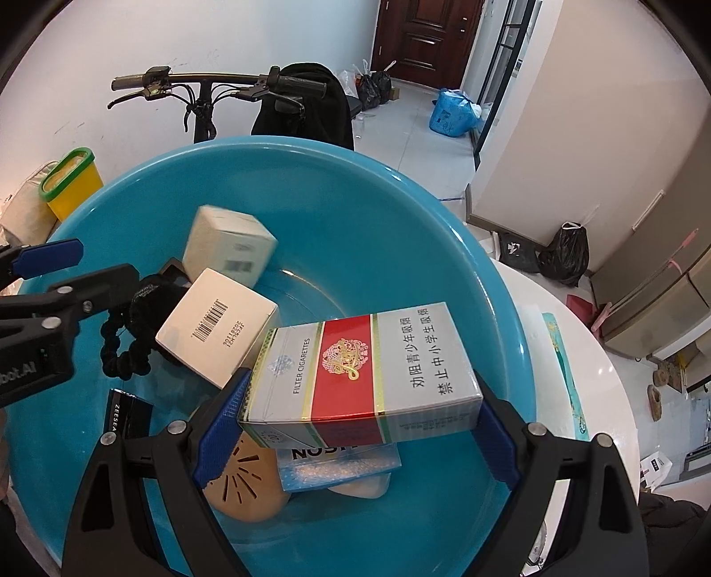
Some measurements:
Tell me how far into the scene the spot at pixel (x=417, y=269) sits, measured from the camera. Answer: 0.156 m
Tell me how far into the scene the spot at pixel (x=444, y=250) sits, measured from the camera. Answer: 0.142 m
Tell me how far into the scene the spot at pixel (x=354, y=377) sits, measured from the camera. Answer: 0.097 m
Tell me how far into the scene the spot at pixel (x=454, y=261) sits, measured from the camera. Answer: 0.138 m
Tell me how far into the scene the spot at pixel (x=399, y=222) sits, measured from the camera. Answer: 0.160 m
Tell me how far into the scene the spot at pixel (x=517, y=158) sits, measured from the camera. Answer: 0.961 m
